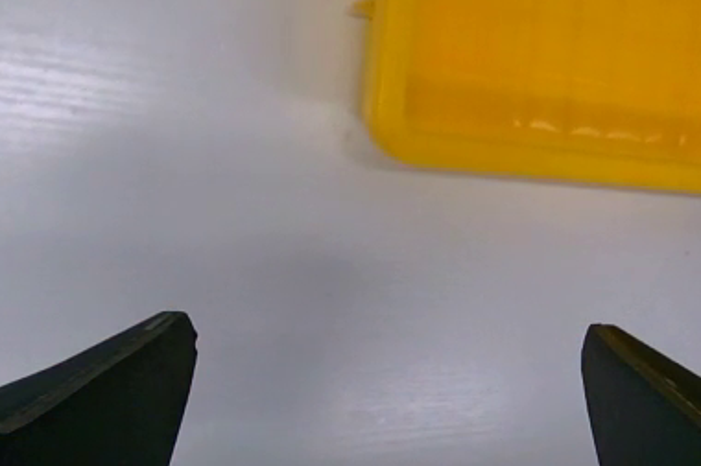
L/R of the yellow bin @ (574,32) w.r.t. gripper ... right
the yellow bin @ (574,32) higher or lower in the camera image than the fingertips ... higher
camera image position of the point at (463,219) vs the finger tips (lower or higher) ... higher
